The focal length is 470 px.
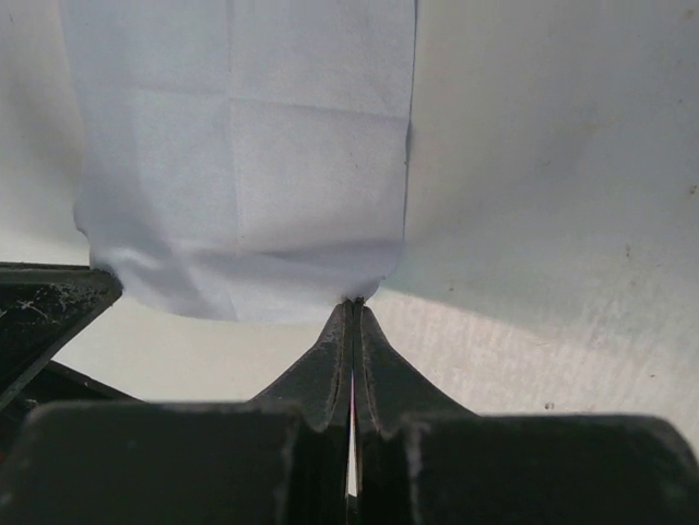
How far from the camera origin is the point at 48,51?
0.595ft

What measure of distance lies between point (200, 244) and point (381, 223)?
74mm

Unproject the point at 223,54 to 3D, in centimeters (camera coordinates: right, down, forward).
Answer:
(-4.1, -6.7, 15.2)

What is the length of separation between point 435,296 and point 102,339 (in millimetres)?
180

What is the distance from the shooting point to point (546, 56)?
118 millimetres

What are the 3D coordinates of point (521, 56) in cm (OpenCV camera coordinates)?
(4.4, -5.3, 12.0)

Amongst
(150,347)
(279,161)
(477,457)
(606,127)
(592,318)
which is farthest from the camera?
(150,347)

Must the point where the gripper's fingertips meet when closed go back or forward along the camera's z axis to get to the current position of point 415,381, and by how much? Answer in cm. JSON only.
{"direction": "back", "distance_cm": 6.3}

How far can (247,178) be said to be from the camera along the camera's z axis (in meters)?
0.168

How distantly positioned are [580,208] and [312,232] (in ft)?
0.280

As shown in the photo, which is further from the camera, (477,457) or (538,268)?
(538,268)

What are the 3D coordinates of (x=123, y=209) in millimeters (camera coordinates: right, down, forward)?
(-91, -21, 191)

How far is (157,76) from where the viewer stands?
0.542 ft

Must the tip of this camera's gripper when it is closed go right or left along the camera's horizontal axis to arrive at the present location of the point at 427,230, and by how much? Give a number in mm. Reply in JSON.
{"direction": "right", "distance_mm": 24}

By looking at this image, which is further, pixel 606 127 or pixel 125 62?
pixel 125 62

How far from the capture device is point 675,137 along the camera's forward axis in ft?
0.373

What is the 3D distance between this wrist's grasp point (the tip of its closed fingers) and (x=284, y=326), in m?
0.049

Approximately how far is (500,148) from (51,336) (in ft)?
0.551

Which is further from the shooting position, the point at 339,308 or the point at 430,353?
the point at 430,353

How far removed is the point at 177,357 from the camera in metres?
0.224

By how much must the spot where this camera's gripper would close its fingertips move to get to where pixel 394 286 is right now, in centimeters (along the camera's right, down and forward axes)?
(1.4, -0.9, 1.2)

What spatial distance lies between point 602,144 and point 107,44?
0.167m

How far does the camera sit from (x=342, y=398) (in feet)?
0.259

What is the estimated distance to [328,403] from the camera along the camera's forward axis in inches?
2.97

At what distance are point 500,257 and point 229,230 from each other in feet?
0.322

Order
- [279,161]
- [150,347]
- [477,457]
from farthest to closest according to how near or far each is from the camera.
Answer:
[150,347], [279,161], [477,457]

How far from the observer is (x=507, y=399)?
16.2 centimetres
